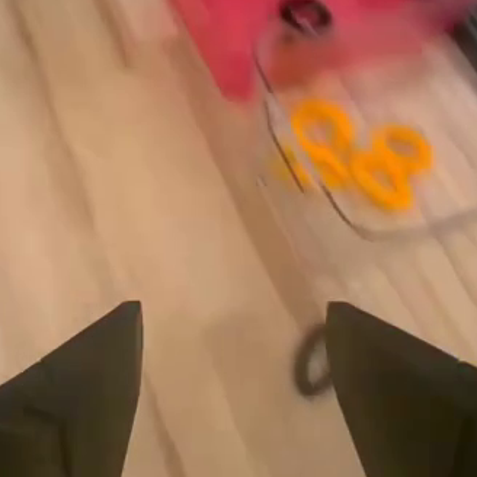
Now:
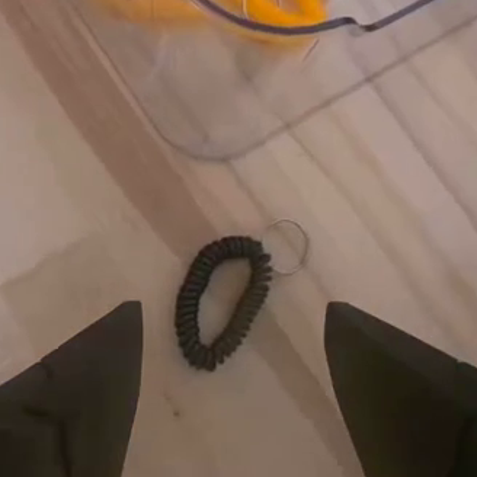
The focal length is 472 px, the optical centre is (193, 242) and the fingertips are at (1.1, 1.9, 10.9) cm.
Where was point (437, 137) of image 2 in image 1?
out of view
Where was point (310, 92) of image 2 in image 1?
[397, 243]
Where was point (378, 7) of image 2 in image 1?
[453, 199]
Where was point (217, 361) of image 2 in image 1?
[316, 393]
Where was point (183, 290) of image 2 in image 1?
[300, 348]
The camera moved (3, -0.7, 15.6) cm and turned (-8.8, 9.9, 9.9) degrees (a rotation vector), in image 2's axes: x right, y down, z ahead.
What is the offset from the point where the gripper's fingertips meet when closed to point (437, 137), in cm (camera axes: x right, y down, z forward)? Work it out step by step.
Same point in image 1: out of view, so can't triangulate
Estimated depth ≈ 24.4 cm
Right of the camera = (x - centre x) · depth / focal length = (437 - 193) · 24.4 / 472 = 12.6 cm
Down from the camera = (y - centre y) · depth / focal length = (137 - 242) · 24.4 / 472 = -5.4 cm
Offset = (right, down, depth) - fingertips = (12.6, -5.4, 24.4) - (1.1, 1.9, 10.9) = (11.5, -7.3, 13.5) cm
Would closing now pinch that exact spot? no
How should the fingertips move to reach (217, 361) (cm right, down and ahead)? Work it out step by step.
Same point in image 1: (316, 393)
Lens distortion: small
With the camera's turn undone = (316, 393) rotated by (8.8, -9.9, -9.9) degrees = (246, 298)
Shift in y = 298 - 361 = -63 px
Pixels from centre = 298 - 242 = 56 px
Depth = (focal length · move down - pixels from centre · move ahead) / shift = (472 · (-0.7) - 56 · 15.6) / (-63) = (-330.4 - 873.6) / (-63) = -1204 / (-63) = 19.1 cm
Right of the camera = (x - centre x) · depth / focal length = (217 - 193) · 19.1 / 472 = 1.0 cm
Down from the camera = (y - centre y) · depth / focal length = (361 - 242) · 19.1 / 472 = 4.8 cm
Offset = (right, down, depth) - fingertips = (1.0, 4.8, 19.1) - (1.1, 1.9, 10.9) = (-0.1, 2.9, 8.2) cm
Would closing now pinch that exact spot? no
